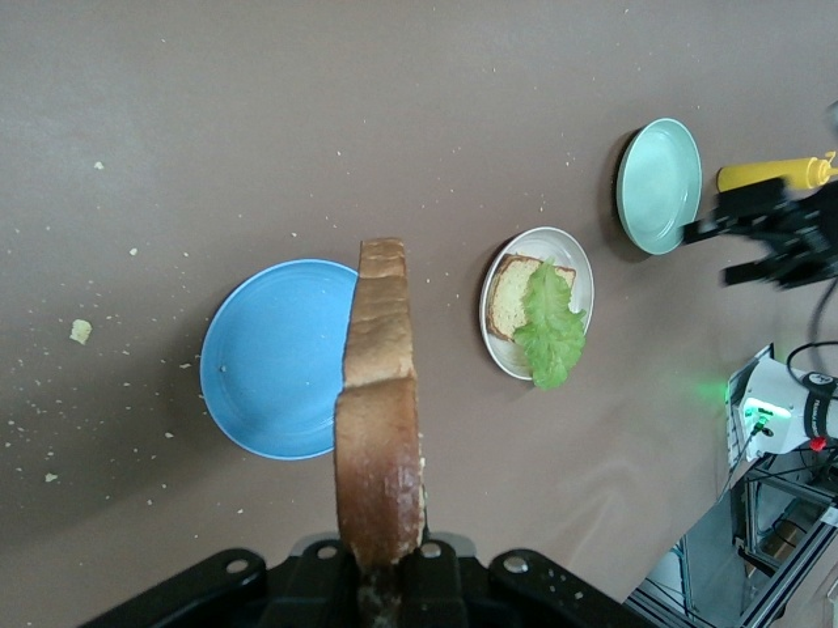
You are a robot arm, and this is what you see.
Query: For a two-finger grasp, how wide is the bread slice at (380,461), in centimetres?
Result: 2 centimetres.
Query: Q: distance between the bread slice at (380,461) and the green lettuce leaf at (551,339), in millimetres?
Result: 558 millimetres.
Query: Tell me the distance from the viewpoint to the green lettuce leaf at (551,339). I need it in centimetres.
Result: 64 centimetres.
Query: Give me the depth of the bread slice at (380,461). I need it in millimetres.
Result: 111 millimetres.
